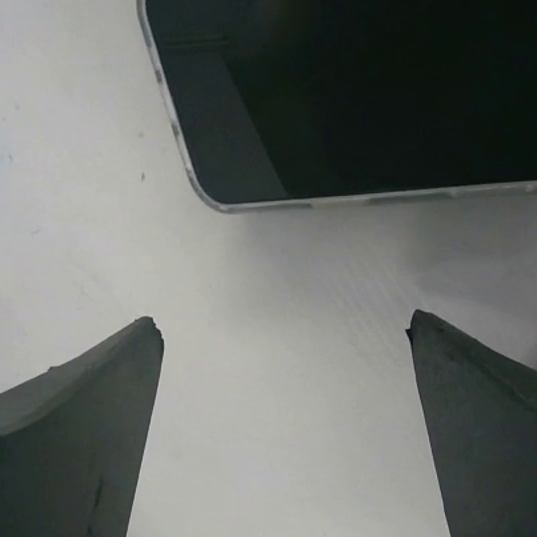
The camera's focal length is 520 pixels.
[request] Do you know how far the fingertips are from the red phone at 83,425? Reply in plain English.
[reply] I don't see a red phone.
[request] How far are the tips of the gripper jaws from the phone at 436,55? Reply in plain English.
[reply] The separation between the fingertips and the phone at 436,55 measures 3.1 inches.
